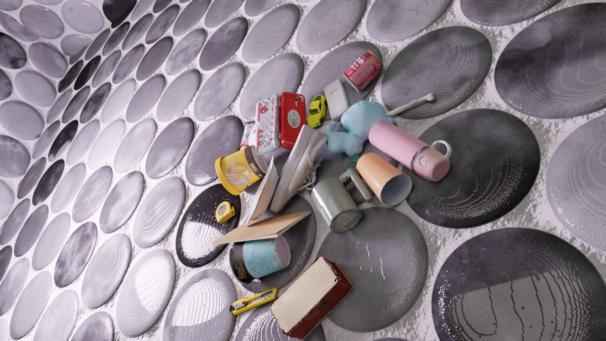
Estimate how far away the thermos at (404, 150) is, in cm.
94.2
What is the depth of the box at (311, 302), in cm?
91.5
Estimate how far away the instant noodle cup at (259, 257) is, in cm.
103.9
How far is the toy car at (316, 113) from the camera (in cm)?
121.8
